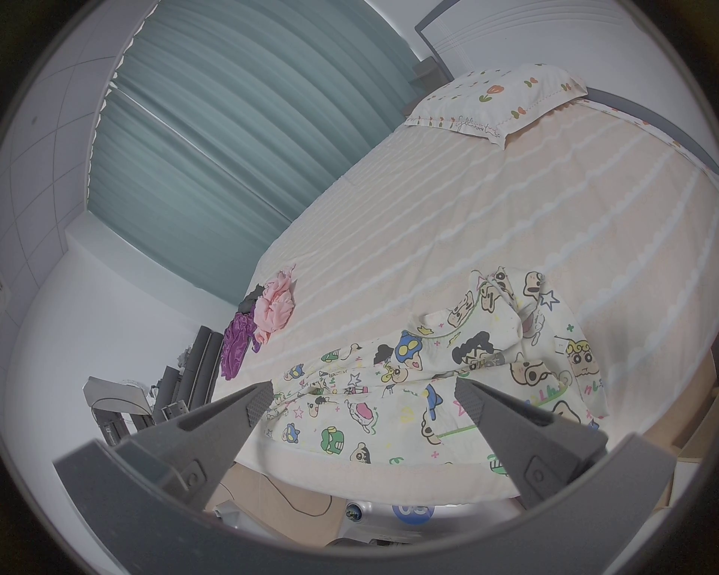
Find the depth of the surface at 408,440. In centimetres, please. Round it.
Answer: It's about 19 cm away.
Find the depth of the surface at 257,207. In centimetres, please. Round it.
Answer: It's about 157 cm away.
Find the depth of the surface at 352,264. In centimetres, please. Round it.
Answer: It's about 50 cm away.
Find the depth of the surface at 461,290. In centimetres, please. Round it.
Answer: It's about 26 cm away.
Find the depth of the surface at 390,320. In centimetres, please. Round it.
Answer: It's about 33 cm away.
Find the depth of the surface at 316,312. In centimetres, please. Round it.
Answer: It's about 50 cm away.
